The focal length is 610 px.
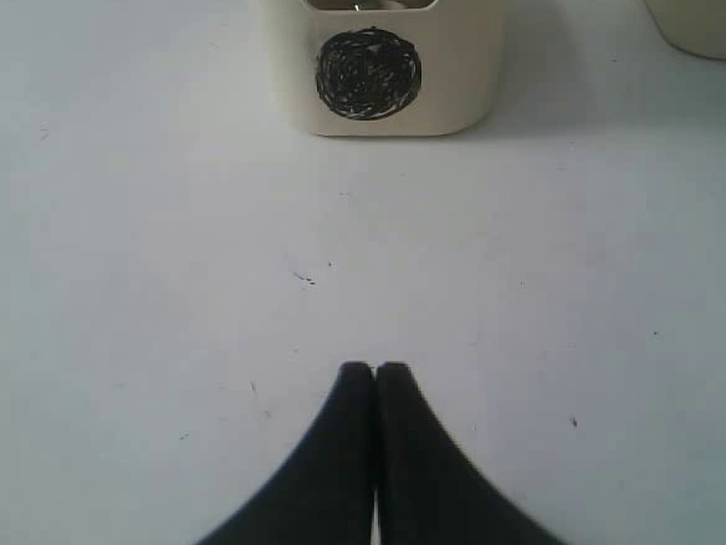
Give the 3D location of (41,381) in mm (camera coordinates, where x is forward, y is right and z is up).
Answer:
(294, -151, -51)

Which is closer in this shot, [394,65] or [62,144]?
[394,65]

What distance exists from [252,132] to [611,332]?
278mm

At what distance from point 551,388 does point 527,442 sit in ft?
0.098

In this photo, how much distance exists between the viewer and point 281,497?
7.4 cm

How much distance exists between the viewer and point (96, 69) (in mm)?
521

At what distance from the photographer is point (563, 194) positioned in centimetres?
37.1

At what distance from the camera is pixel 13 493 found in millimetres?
256

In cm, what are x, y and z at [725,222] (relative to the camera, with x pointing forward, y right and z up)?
(34.7, 20.5, 2.9)

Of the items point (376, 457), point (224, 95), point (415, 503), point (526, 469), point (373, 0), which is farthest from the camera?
point (224, 95)

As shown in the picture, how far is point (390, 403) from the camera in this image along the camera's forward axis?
0.099 meters

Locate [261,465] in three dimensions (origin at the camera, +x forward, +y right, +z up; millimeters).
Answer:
(257, -42, -79)

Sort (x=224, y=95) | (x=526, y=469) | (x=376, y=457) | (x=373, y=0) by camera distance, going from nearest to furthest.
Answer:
(x=376, y=457)
(x=526, y=469)
(x=373, y=0)
(x=224, y=95)

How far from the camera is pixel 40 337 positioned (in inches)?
12.35

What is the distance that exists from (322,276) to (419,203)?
0.083 meters

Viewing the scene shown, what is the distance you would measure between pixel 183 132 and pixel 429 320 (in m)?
0.250

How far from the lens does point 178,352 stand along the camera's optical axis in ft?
0.989

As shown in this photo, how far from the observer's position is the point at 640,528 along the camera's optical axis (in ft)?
0.759

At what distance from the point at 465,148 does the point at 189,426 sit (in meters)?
0.251

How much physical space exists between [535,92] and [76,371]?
35.8 cm

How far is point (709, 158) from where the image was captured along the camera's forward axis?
388 millimetres

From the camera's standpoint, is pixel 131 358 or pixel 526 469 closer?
pixel 526 469

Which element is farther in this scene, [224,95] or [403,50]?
[224,95]
